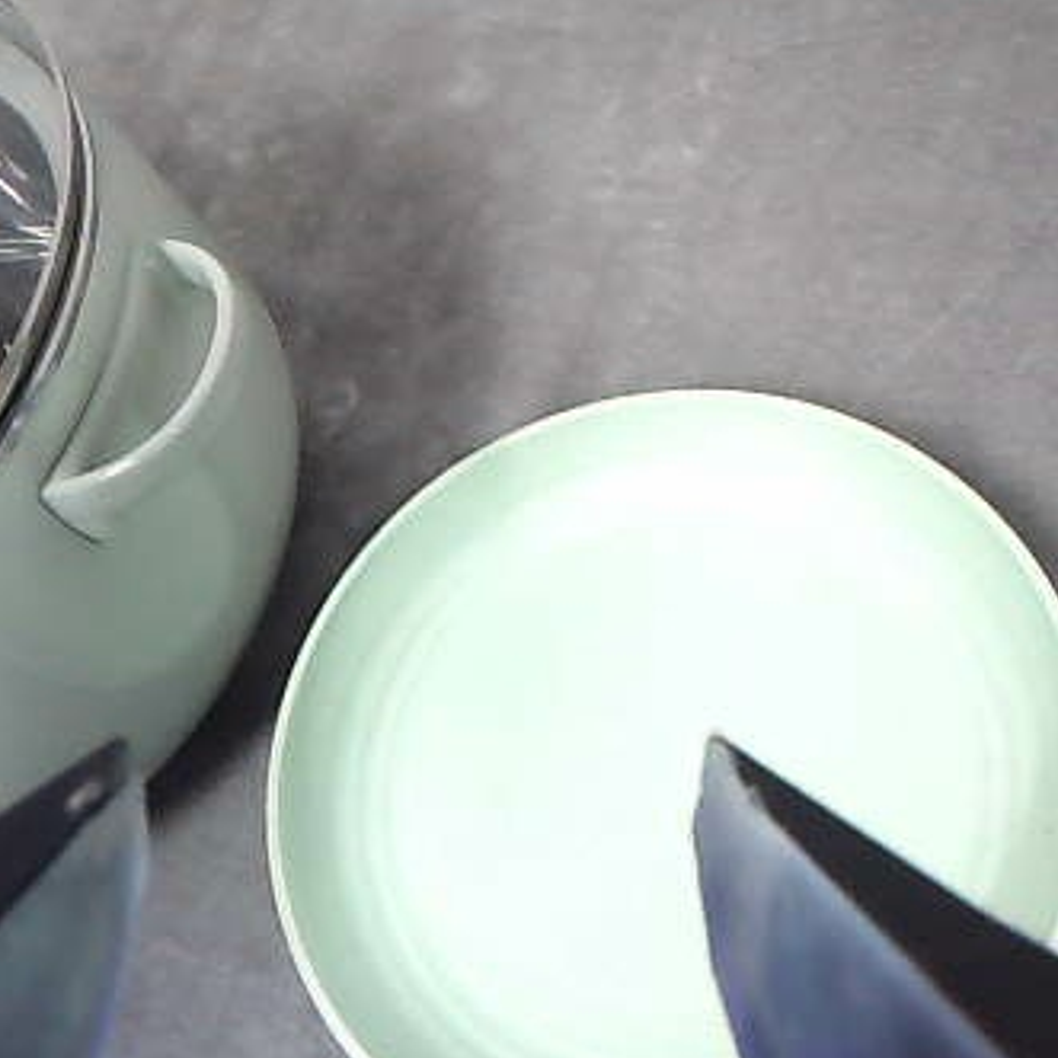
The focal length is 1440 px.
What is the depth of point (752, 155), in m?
0.453
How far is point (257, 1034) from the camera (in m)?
0.375
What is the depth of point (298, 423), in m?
0.432
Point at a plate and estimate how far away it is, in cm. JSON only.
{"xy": [647, 573], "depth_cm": 39.0}
